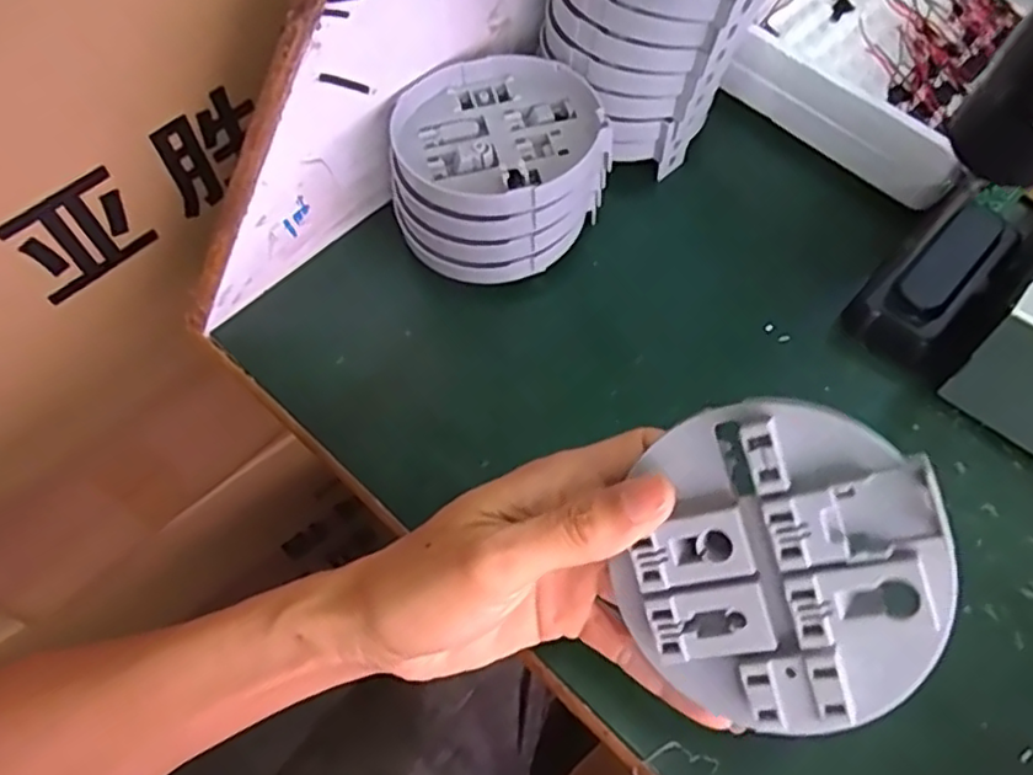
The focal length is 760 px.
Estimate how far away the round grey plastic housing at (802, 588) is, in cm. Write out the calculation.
Opposite edges: (610, 566), (957, 566)
Real span: about 10.9 cm
Apparent span = 957 - 610 = 347 px
Depth = focal length * real span / apparent span = 760 * 10.9 / 347 = 23.9 cm
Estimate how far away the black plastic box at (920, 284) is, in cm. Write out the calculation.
Opposite edges: (981, 182), (848, 333)
Real span: about 10.8 cm
Apparent span = sqrt((981 - 848)^2 + (333 - 182)^2) = 201 px
Depth = focal length * real span / apparent span = 760 * 10.8 / 201 = 40.8 cm
